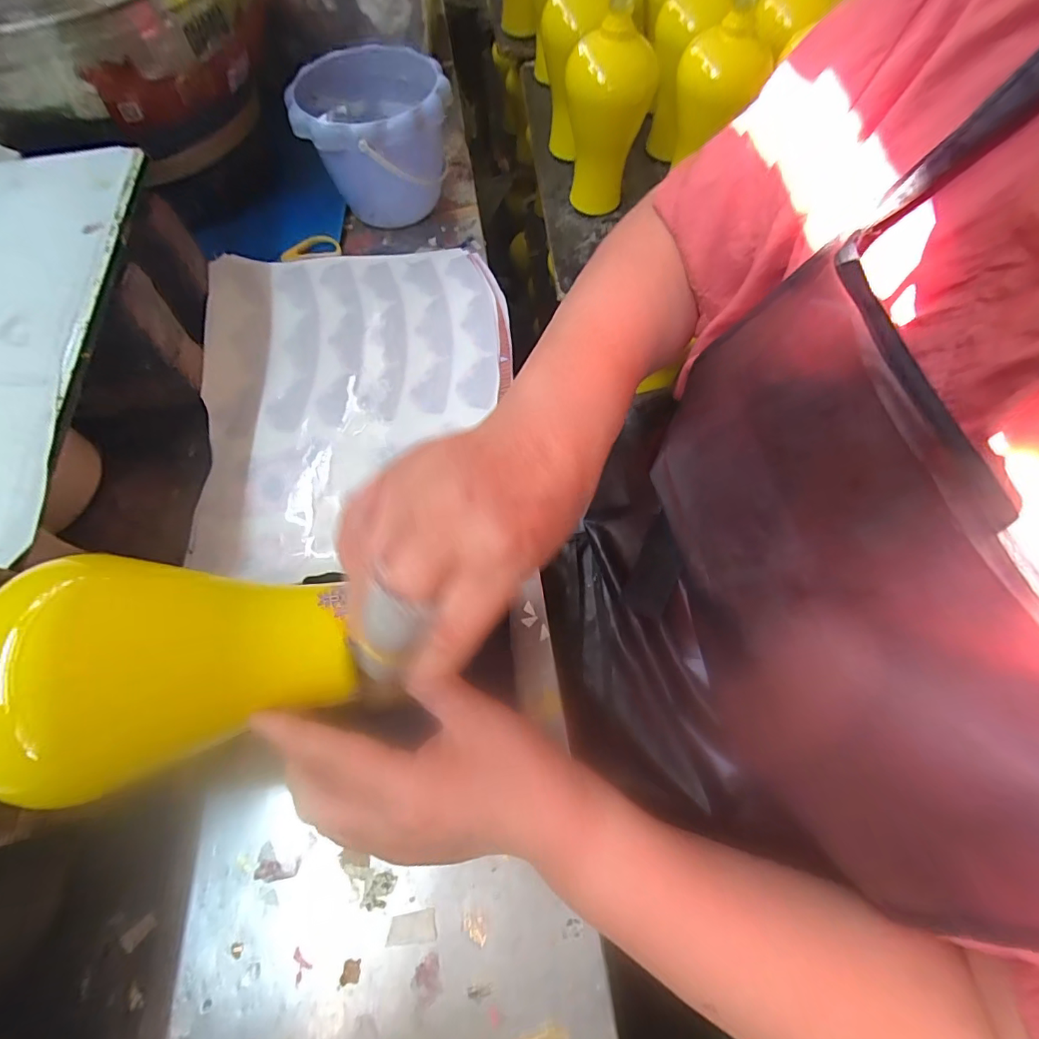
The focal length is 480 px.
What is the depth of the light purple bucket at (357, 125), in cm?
52.7
